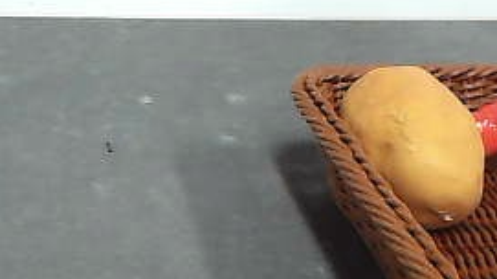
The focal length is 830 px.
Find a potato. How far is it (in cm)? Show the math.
Position in the image: (417, 131)
Endpoints: (367, 72), (476, 206)
Span in the image = √((476 − 367)² + (206 − 72)²) = 173 px
Actual span ≈ 8.7 cm
Distance = focal length × actual span / span in the image = 830 × 8.7 / 173 = 41.7 cm
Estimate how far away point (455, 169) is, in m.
0.382
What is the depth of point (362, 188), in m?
0.345
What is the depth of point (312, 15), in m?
0.769
